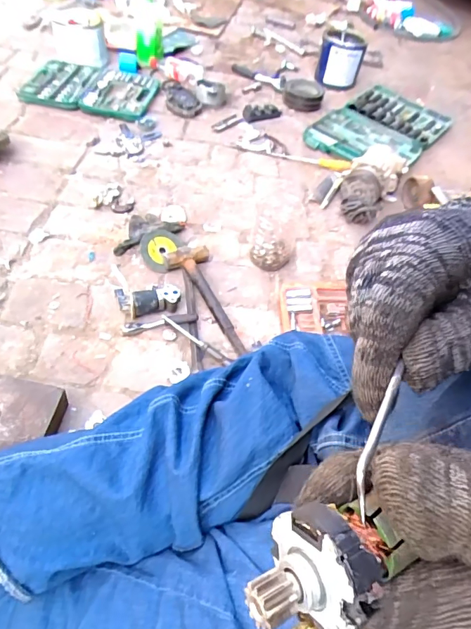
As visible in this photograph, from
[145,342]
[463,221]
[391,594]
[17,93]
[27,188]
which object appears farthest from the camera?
[17,93]

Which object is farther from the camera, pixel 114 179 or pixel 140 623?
pixel 114 179

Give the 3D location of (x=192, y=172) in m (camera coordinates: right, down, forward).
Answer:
(-0.114, -0.382, 1.146)

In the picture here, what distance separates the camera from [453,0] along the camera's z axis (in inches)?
80.58

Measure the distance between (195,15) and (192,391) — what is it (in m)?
1.72

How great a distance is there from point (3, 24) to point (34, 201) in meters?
0.78

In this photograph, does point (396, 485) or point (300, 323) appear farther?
point (300, 323)

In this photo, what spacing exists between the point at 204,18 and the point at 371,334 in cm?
187.1

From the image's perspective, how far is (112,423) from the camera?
0.43 m

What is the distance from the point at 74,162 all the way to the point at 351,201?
0.72 m

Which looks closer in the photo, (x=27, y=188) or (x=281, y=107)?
(x=27, y=188)

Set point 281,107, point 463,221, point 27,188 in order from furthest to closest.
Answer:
point 281,107, point 27,188, point 463,221

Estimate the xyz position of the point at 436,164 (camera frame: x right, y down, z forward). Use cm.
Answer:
(61.3, -45.5, 130.2)

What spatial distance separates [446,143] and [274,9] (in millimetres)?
927

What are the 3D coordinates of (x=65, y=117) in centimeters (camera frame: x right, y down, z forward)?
(-48.6, -56.2, 121.6)

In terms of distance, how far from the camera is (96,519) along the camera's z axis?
0.40 metres

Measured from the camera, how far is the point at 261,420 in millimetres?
389

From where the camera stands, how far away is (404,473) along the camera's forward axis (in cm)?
12.7

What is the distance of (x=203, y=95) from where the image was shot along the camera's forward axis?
129.8 centimetres

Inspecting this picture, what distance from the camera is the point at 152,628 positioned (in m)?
0.35

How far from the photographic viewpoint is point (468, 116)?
1.54 metres

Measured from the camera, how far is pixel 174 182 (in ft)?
3.64

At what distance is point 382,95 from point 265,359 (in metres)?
1.42
